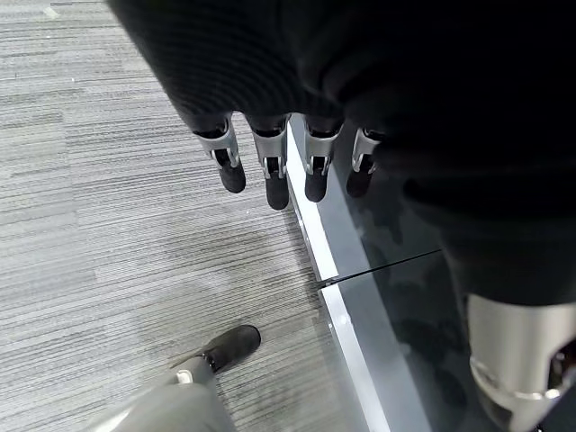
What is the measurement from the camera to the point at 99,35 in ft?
2.041

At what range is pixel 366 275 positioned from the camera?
1.566 ft

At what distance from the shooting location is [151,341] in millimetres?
522

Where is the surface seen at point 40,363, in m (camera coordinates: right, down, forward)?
(-0.439, 0.227, 0.486)

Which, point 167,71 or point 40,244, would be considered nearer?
point 167,71

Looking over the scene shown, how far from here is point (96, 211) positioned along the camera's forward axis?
1.796ft

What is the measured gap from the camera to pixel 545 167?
0.048 m

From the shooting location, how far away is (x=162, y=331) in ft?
1.734

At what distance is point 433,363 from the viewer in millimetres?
467

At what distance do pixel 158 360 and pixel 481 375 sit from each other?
569 millimetres

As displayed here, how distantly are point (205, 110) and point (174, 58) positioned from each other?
0.018 meters

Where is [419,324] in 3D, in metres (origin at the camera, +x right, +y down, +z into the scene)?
(0.212, 0.156, 0.477)

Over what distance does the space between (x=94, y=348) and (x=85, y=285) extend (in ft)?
0.374

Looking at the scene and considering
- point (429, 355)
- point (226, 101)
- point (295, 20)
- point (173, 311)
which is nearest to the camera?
point (295, 20)

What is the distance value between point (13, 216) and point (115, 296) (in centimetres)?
23.8

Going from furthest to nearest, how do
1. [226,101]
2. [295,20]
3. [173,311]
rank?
[173,311]
[226,101]
[295,20]

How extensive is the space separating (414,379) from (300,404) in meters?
0.233

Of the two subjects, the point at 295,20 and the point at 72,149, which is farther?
the point at 72,149

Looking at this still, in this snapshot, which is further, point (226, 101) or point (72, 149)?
point (72, 149)

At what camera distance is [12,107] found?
54.9 centimetres

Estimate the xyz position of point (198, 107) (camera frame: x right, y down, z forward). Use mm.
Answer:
(-26, -34, 77)

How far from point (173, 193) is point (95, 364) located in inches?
13.46

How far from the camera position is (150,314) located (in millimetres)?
530
